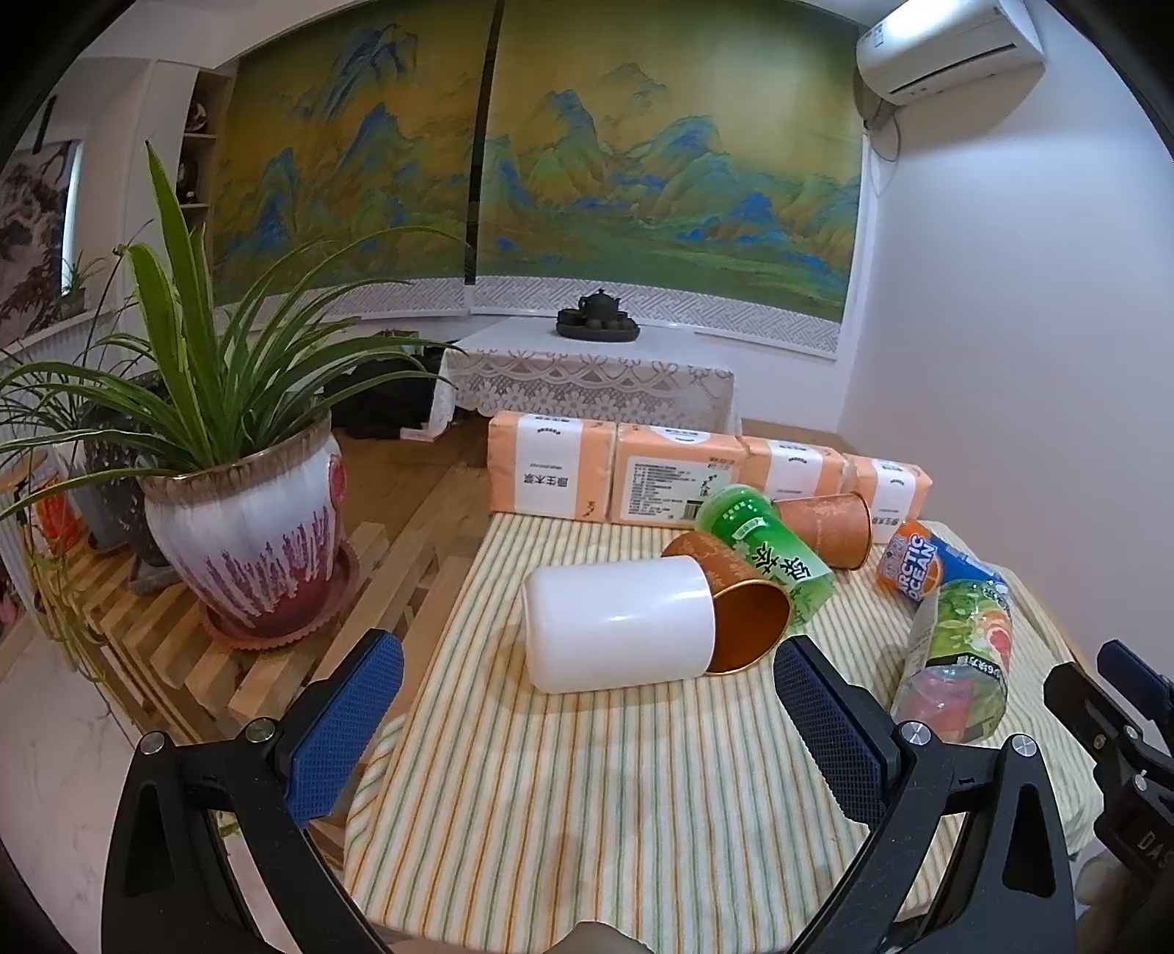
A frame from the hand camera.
Q: Keeping the potted plant at (x=238, y=468) visible while masking the white cup at (x=637, y=621), from which side of the image should a card slide in: right or left?
(A) right
(B) left
A: A
Q: If the arm must approach the gold-lined orange cup at (x=752, y=607) from the side without crossing over the potted plant at (x=238, y=468) in the image, should it come from the left or right?
(A) right
(B) left
A: A
